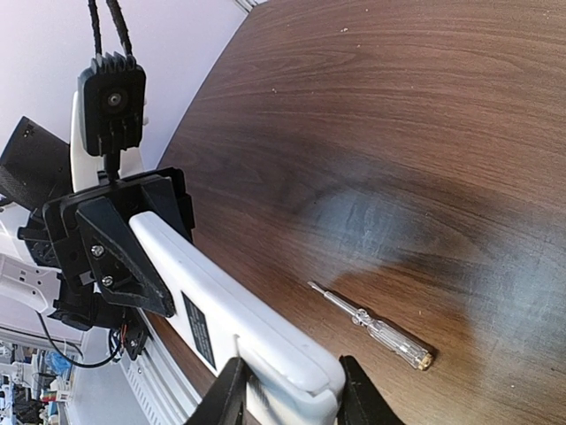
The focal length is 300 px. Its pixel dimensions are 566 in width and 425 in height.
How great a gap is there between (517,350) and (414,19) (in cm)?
37.1

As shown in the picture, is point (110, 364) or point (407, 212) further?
point (110, 364)

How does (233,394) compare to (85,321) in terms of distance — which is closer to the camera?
(233,394)

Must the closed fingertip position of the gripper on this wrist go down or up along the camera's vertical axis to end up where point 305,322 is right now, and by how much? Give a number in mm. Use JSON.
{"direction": "down", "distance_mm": 48}

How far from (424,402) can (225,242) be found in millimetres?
287

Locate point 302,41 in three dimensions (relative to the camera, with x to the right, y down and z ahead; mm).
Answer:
(25, -273, 432)

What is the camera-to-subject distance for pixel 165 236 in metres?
0.125

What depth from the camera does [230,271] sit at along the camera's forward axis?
13.71 inches

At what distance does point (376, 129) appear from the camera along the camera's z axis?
28.8 cm

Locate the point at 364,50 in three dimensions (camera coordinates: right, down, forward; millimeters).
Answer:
(99, -204, 338)

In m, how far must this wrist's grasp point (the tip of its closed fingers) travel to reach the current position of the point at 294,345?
0.023

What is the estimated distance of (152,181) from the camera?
16.9 centimetres

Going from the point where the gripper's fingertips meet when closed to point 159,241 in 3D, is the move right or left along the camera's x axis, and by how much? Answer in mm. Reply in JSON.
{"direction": "left", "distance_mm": 57}

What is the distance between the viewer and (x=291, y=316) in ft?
0.902

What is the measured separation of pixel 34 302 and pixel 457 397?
0.519 metres

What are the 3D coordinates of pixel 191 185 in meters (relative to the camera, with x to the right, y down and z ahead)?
(-0.157, -0.041, 0.476)

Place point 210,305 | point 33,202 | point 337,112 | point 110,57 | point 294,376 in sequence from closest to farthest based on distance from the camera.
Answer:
1. point 294,376
2. point 210,305
3. point 110,57
4. point 33,202
5. point 337,112

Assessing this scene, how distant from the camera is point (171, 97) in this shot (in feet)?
2.071

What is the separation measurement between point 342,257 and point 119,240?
0.190 m

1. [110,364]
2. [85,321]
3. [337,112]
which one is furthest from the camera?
[110,364]

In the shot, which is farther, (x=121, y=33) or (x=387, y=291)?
(x=387, y=291)

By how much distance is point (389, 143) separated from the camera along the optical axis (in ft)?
0.896

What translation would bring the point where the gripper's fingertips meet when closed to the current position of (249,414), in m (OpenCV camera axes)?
(-0.040, 0.154, 0.165)

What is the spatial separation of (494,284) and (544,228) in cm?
5.7

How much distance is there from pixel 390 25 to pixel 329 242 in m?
0.291

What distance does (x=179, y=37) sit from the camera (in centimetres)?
59.8

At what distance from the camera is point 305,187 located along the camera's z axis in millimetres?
320
